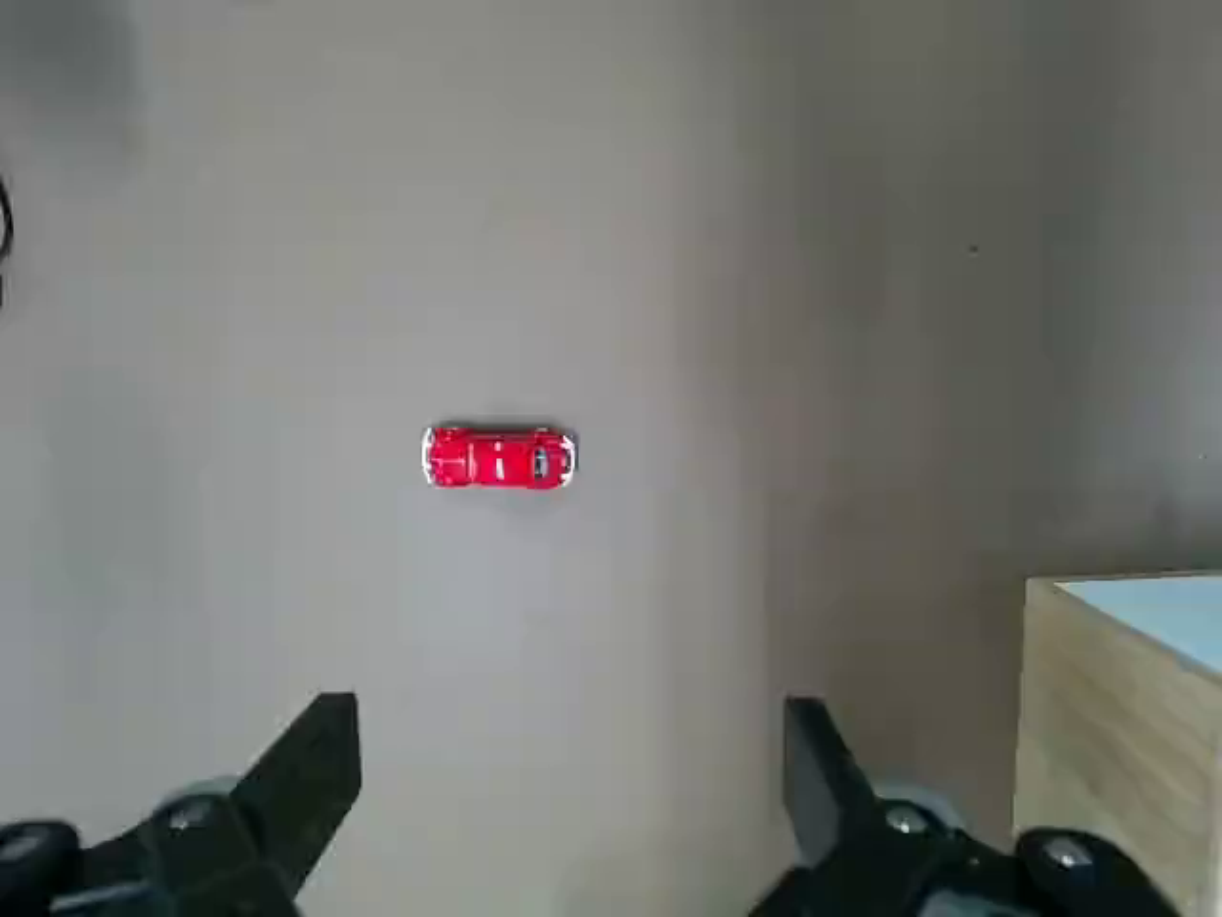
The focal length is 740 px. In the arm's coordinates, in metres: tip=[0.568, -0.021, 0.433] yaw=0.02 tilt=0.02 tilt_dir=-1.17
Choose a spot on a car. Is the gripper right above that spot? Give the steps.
Car: pixel (499, 459)
Where the gripper would land: (608, 452)
Error right in the picture ≈ -0.081 m
Error up in the picture ≈ -0.001 m
Picture right, in the arm's axes = (cos(yaw), sin(yaw)) = (cos(0.02), sin(0.02)) = (1.000, 0.020)
Picture up, in the arm's axes = (-sin(yaw), cos(yaw)) = (-0.020, 1.000)
Move = error right × picture right + error up × picture up = -0.081 × (1.000, 0.020) + (-0.001) × (-0.020, 1.000) = (-0.081, -0.003) m
New position = tip + move = (0.568, -0.021) + (-0.081, -0.003) = (0.487, -0.024) m
Distance to move = √((-0.081)² + (-0.003)²) = 0.081 m
Lined up (within 0.02 m)? 0.081 ≥ 0.02, so no
